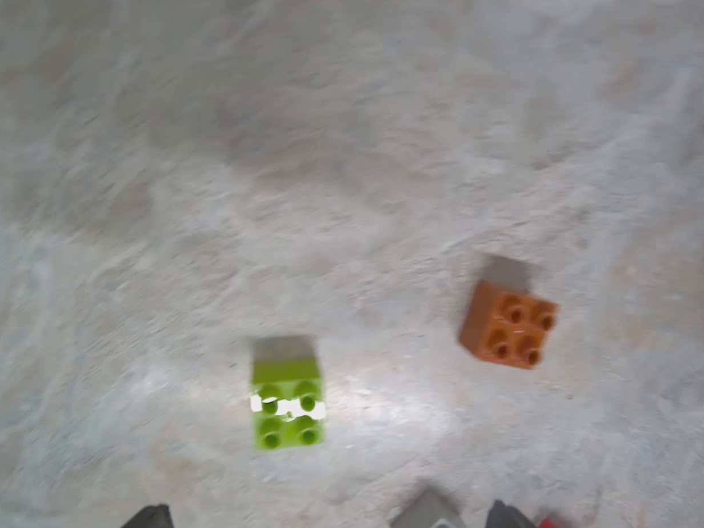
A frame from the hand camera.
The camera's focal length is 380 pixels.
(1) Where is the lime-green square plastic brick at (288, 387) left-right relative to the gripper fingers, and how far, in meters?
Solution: Left by 0.018m
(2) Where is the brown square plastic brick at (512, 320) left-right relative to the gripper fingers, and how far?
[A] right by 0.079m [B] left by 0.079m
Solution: A
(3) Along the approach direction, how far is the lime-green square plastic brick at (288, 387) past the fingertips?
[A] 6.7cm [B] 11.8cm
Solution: A
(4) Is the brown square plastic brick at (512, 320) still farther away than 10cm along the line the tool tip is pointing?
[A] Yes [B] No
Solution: B
